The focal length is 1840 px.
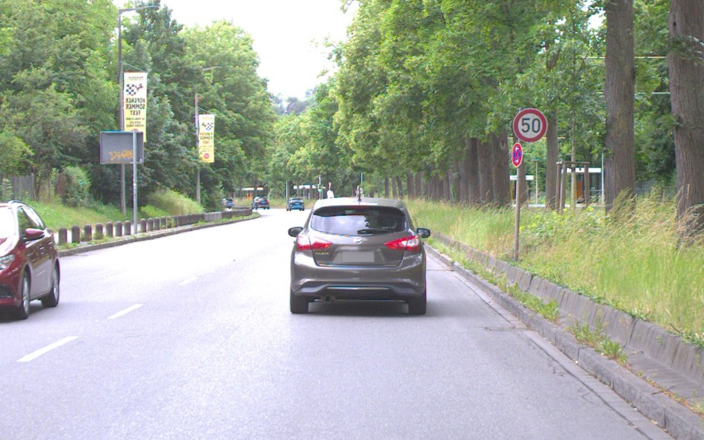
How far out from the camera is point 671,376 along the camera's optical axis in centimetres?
1423

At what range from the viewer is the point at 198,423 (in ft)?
40.5

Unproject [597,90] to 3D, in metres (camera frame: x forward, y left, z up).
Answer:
(40.39, -5.40, 2.82)

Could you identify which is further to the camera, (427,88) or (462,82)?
(427,88)

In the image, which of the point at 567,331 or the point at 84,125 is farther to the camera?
the point at 84,125

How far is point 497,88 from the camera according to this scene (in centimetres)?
5562

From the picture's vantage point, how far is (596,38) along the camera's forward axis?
41.4 meters

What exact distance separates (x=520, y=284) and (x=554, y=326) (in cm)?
698

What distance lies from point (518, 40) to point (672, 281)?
36309 mm

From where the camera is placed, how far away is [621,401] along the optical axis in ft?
45.8

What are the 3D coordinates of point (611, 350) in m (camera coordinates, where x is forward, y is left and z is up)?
(16.70, -2.36, -1.18)

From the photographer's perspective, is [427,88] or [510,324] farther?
[427,88]

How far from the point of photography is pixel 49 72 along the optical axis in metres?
79.7

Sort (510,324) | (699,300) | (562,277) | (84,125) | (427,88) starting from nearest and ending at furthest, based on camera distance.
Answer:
(699,300) → (510,324) → (562,277) → (427,88) → (84,125)

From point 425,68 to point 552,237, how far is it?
20.0 meters

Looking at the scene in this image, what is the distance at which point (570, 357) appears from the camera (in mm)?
17775

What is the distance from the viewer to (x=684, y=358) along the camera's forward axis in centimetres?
1449

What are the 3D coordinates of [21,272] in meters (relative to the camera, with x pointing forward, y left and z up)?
(22.58, 4.04, -0.64)

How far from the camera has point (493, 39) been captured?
47707 millimetres

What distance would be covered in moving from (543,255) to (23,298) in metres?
11.1

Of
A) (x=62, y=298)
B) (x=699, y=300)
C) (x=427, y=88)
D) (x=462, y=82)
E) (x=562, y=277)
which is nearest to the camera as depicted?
(x=699, y=300)

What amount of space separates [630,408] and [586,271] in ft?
38.3

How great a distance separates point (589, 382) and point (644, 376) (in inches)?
41.4
